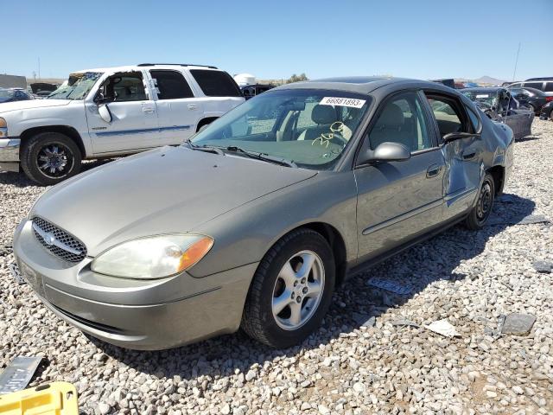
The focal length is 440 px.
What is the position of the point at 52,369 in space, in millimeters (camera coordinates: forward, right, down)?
(2562, -1314, 949)

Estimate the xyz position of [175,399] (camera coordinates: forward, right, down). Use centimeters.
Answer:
(233, -54, 102)

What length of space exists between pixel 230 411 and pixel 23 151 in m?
6.00

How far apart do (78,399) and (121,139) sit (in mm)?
5805

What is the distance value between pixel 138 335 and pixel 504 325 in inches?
97.5

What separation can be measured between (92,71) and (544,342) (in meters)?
7.60

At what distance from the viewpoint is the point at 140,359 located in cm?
263

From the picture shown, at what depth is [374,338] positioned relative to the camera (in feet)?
9.45

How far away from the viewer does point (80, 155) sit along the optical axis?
23.6 feet

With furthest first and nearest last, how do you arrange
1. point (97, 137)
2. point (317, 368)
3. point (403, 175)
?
point (97, 137) → point (403, 175) → point (317, 368)

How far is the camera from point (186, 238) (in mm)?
2232

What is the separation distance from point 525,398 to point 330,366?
3.49 feet

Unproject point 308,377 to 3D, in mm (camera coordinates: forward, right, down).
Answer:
(2518, 182, 978)

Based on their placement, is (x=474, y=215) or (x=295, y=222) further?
(x=474, y=215)

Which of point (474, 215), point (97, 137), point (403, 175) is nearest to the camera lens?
point (403, 175)

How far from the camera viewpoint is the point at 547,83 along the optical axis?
21.6 meters

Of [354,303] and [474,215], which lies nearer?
[354,303]

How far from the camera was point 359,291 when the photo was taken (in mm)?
3514

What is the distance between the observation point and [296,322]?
2773 mm

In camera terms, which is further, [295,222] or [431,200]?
[431,200]

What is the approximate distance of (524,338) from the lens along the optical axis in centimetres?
295

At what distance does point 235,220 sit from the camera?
235cm

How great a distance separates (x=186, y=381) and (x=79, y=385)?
1.92ft
